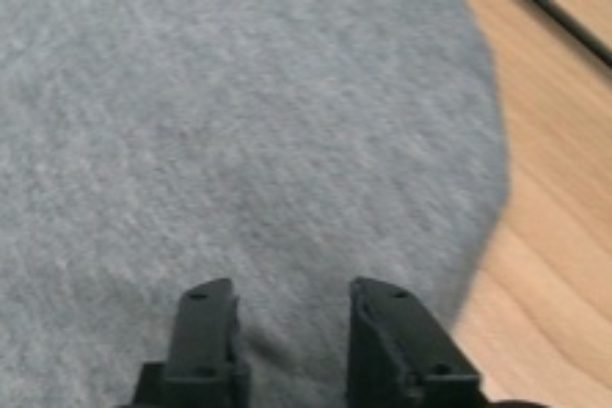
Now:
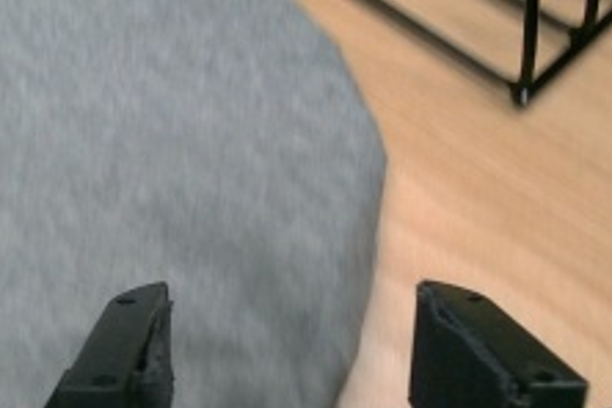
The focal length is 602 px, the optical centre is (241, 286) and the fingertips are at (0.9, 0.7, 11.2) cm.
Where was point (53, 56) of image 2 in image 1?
out of view
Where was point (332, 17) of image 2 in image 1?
[504, 26]
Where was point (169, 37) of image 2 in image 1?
out of view
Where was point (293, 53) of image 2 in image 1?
[441, 48]
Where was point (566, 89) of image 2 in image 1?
out of view
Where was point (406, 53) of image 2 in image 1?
[601, 93]
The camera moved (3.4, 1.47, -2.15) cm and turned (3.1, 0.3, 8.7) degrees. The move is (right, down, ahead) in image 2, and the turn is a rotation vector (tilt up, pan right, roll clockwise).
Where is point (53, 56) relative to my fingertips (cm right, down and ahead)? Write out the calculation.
In image 1: out of view, so can't triangulate
Estimated depth ≈ 16.9 cm
Right of the camera = (x − centre x) × depth ÷ focal length = (53 − 241) × 16.9 ÷ 602 = -5.3 cm
Down from the camera = (y − centre y) × depth ÷ focal length = (56 − 286) × 16.9 ÷ 602 = -6.5 cm
From the fingertips = (right, down, depth) − fingertips = (-5.3, -6.5, 16.9) − (0.9, 0.7, 11.2) = (-6.2, -7.2, 5.7) cm
Between the fingers? no
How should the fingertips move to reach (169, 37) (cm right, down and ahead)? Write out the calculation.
In image 1: out of view, so can't triangulate
Estimated depth ≈ 17.5 cm
Right of the camera = (x − centre x) × depth ÷ focal length = (169 − 241) × 17.5 ÷ 602 = -2.1 cm
Down from the camera = (y − centre y) × depth ÷ focal length = (37 − 286) × 17.5 ÷ 602 = -7.2 cm
From the fingertips = (right, down, depth) − fingertips = (-2.1, -7.2, 17.5) − (0.9, 0.7, 11.2) = (-3.0, -7.9, 6.3) cm
Between the fingers? no
